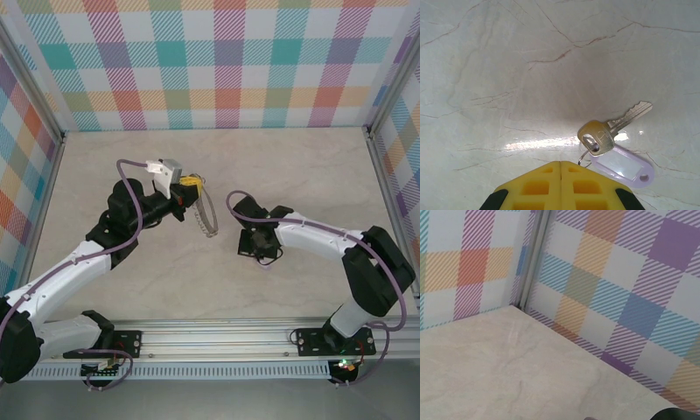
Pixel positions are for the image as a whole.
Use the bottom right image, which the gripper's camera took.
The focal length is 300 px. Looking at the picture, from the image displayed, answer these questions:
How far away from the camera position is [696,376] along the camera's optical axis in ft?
2.316

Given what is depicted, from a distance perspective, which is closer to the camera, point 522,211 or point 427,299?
point 427,299

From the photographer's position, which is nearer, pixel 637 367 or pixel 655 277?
pixel 655 277

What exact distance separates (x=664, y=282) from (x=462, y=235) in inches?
18.16

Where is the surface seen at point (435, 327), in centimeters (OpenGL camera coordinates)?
(-28.5, -2.8, -65.3)

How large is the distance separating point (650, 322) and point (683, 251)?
173 millimetres

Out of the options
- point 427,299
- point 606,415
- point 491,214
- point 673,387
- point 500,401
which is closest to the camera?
point 500,401

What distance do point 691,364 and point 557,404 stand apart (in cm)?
34.9

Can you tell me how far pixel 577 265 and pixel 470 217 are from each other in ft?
1.010

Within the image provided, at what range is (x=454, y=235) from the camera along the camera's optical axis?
623 millimetres

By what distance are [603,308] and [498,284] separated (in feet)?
0.953

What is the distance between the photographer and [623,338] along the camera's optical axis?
0.786 metres

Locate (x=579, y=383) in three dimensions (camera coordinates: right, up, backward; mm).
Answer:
(42, -146, -631)

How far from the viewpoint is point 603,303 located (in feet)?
2.624

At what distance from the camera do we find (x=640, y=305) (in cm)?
74.8

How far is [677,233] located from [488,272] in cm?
44.3

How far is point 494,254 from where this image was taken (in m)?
0.753

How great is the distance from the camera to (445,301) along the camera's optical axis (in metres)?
0.676

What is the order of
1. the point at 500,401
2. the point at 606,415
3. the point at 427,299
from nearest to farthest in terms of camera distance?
1. the point at 500,401
2. the point at 606,415
3. the point at 427,299

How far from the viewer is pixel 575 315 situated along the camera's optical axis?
0.851m

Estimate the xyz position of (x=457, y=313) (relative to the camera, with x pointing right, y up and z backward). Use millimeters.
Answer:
(-257, 3, -725)

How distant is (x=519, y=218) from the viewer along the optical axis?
76.9 cm

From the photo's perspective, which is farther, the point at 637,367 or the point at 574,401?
the point at 637,367
